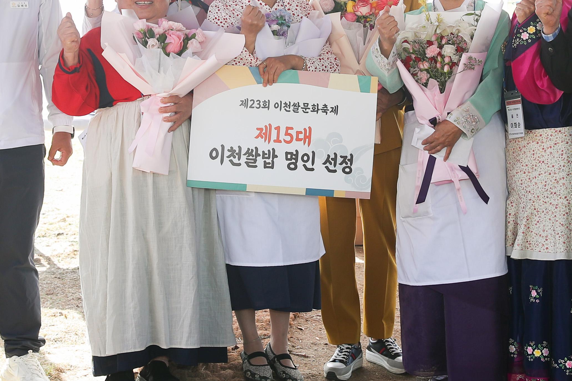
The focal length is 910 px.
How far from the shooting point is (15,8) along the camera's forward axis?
3717 mm

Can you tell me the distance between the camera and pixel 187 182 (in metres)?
3.72

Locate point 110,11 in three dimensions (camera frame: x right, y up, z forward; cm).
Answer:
(-70, 71, 359)

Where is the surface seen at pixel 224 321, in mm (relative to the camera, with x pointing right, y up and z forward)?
(-254, -539, 3837)

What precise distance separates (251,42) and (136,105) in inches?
21.0

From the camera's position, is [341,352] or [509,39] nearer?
[509,39]

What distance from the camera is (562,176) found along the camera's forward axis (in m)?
3.59

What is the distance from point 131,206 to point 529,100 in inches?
65.1

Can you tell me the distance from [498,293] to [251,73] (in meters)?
1.35

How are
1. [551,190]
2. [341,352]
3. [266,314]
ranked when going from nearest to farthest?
1. [551,190]
2. [341,352]
3. [266,314]

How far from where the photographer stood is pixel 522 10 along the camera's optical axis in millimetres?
3583

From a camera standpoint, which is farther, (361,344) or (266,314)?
(266,314)

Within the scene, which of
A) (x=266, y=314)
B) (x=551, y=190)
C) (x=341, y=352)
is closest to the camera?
(x=551, y=190)

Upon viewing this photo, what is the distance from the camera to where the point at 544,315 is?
12.2 feet

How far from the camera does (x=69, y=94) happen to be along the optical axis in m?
3.59

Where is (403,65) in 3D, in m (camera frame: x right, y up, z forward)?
(0.49, 0.52, 3.76)

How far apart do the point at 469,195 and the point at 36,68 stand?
1879 millimetres

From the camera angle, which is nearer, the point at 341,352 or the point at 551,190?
the point at 551,190

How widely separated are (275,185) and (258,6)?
0.74m

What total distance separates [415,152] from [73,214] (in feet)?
15.5

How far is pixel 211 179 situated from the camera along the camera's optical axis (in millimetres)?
3717

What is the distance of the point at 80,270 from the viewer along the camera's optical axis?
371 centimetres

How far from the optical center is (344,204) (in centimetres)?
424
